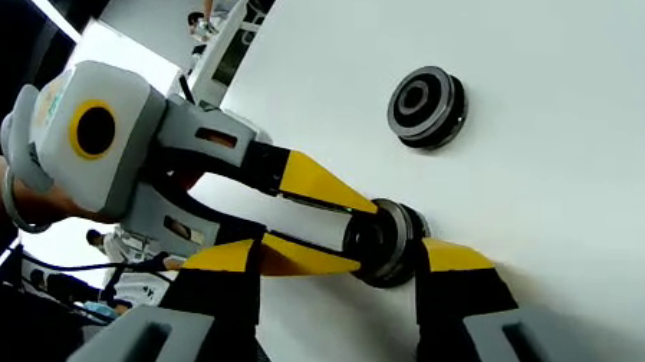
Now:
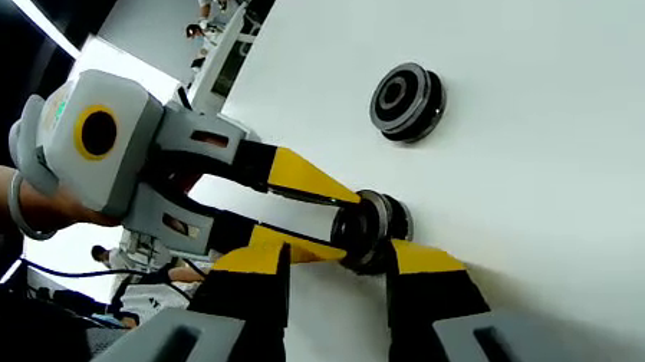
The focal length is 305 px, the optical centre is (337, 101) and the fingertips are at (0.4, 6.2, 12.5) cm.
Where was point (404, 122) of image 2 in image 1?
[425, 130]
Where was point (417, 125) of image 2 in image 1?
[438, 133]
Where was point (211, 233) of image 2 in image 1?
[217, 239]
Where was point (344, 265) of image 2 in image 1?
[357, 276]
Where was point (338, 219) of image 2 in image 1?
[351, 227]
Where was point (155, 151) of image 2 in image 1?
[156, 148]
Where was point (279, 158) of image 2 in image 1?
[292, 163]
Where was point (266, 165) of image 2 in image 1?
[278, 170]
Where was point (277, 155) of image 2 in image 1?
[290, 160]
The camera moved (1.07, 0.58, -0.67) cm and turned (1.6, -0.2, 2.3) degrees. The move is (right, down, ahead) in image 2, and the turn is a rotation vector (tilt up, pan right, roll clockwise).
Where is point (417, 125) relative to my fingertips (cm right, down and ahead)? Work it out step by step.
In image 1: (438, 133)
Lens distortion: too large to triangulate
Depth by eye ≈ 15.2 cm
Right of the camera ≈ 4.1 cm
Down from the camera ≈ 1.3 cm
Offset = (right, down, depth) - fingertips = (4.1, 1.3, 15.2) - (0.4, 6.2, 12.5) = (3.7, -4.9, 2.7) cm
Between the fingers? no
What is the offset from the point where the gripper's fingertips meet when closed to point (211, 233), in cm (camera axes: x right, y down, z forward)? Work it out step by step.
In image 1: (217, 239)
Lens distortion: noticeable, but triangulation still works here
With the camera's turn undone = (217, 239) rotated by (-1.6, 0.2, -2.3) degrees = (223, 254)
Shift in y = 254 - 233 = 21 px
Pixels from centre = 254 - 101 = 153 px
Depth = (focal length × move down - pixels from centre × move ahead) / shift = (305 × 0.58 - 153 × (-0.67)) / 21 = (176.9 - (-102.51)) / 21 = 279.41 / 21 = 13.3 cm
Right of the camera ≈ -6.3 cm
Down from the camera ≈ 6.6 cm
Offset = (right, down, depth) - fingertips = (-6.3, 6.6, 13.3) - (0.4, 6.2, 12.5) = (-6.7, 0.4, 0.8) cm
Between the fingers? no
